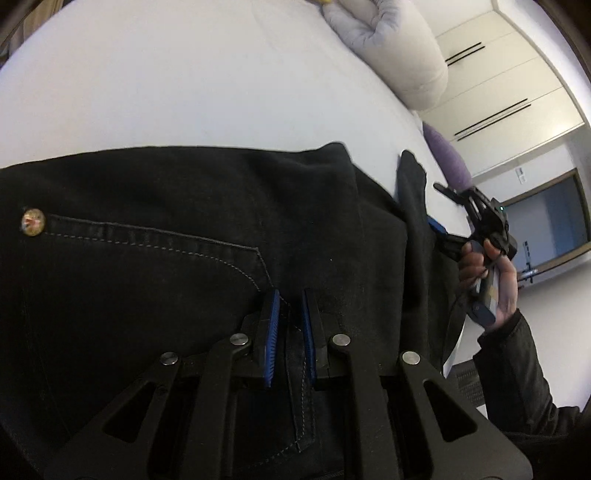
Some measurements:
1. camera to the spot at (325, 237) distance pls
I need it in centimeters.
14.3
2. Could you tell me how far apart the spot at (325, 237) and the spot at (298, 209) really are, in centimeters?
2.5
3. depth of the spot at (118, 358)
I need it in centimeters.
6.4
4. Need depth of the spot at (174, 319) from the camera. I need it in centimeters.
8.5
5. does the spot at (298, 269) exceed 30 cm in distance from the camera
no
6. Tell me the distance from the camera to the spot at (131, 232). I need it in centimeters.
8.2
